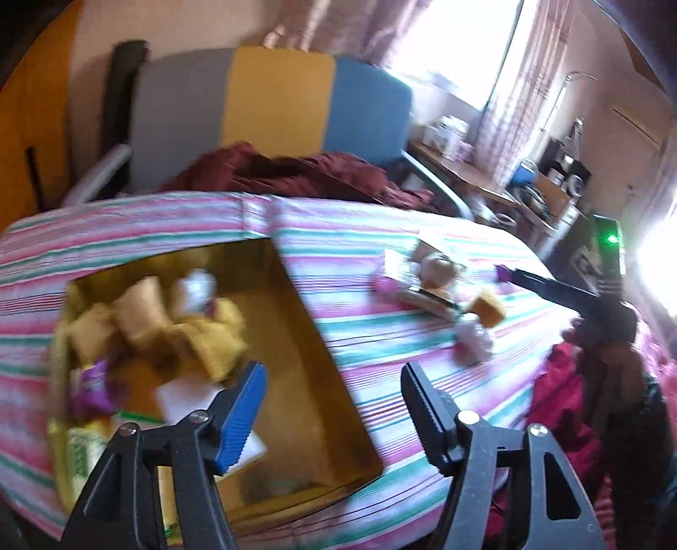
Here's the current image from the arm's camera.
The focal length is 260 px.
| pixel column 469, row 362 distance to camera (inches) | 12.5 |
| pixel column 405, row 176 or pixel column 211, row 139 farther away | pixel column 405, row 176 |
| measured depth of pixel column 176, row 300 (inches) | 9.4 |
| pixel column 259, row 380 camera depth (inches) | 4.2 |
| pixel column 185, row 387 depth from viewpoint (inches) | 7.6 |
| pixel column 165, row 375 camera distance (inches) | 8.4 |
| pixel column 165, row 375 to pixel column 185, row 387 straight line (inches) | 1.8 |
